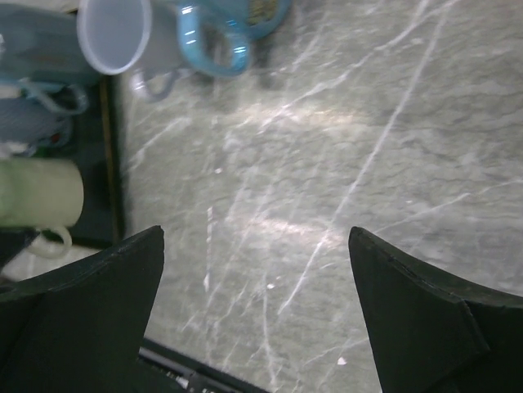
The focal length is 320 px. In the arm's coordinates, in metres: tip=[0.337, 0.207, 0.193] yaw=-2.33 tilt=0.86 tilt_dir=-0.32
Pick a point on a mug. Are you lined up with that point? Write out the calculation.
Mug: at (41, 190)
Spot straight below the gripper: (346, 193)
Offset right in the picture ≈ -0.328 m
Offset up in the picture ≈ -0.003 m
Picture right, in the arm's axes = (cos(yaw), sin(yaw)) = (cos(-2.33), sin(-2.33)) = (-0.688, -0.725)
Picture up, in the arm's axes = (-sin(yaw), cos(yaw)) = (0.725, -0.688)
Move = offset right * picture right + offset up * picture up = -0.328 * (-0.688, -0.725) + (-0.003) * (0.725, -0.688) = (0.223, 0.240) m
Goal = tip + move = (0.337, 0.207) + (0.223, 0.240) = (0.560, 0.447) m
Distance to move = sqrt(0.223^2 + 0.240^2) = 0.328 m
Lined up (within 0.02 m)? 0.328 >= 0.02, so no
